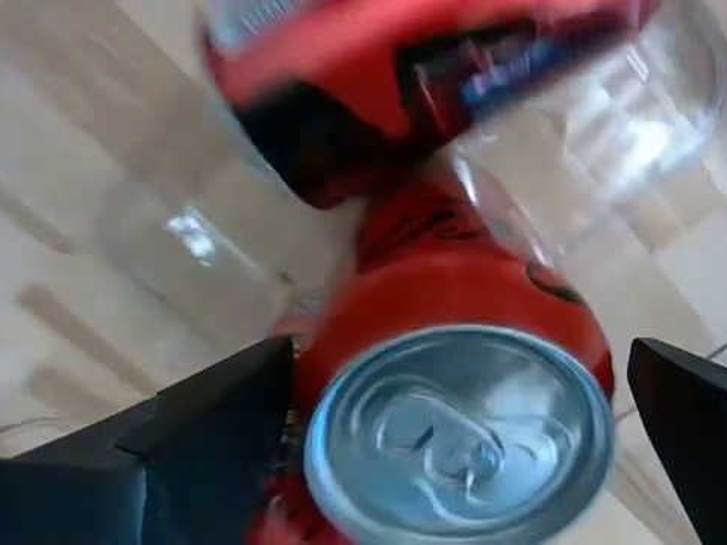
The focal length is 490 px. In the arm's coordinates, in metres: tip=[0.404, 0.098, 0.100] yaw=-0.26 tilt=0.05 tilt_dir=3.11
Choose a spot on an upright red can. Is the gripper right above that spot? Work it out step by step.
Upright red can: at (453, 401)
Where the gripper would land: (463, 358)
Error right in the image ≈ -0.003 m
Error up in the image ≈ 0.003 m
Image right, in the arm's axes = (cos(yaw), sin(yaw)) = (cos(-0.26), sin(-0.26)) = (0.966, -0.257)
Image up, in the arm's axes = (-sin(yaw), cos(yaw)) = (0.257, 0.966)
Move = error right * image right + error up * image up = -0.003 * (0.966, -0.257) + 0.003 * (0.257, 0.966) = (-0.002, 0.004) m
Target = tip + move = (0.404, 0.098) + (-0.002, 0.004) = (0.402, 0.102) m
Length of the move = sqrt((-0.002)^2 + 0.004^2) = 0.004 m
Lined up (within 0.02 m)? 0.004 < 0.02, so yes
